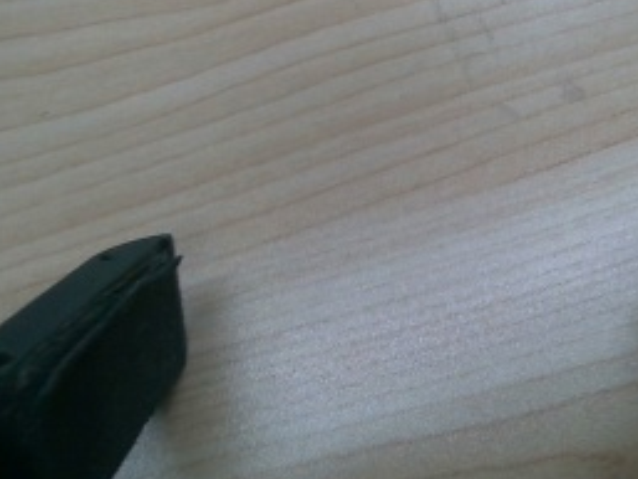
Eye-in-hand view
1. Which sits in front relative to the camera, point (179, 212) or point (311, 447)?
point (311, 447)
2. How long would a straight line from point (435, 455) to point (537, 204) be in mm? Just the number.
53
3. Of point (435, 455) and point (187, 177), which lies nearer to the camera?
point (435, 455)
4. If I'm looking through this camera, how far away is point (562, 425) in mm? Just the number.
89
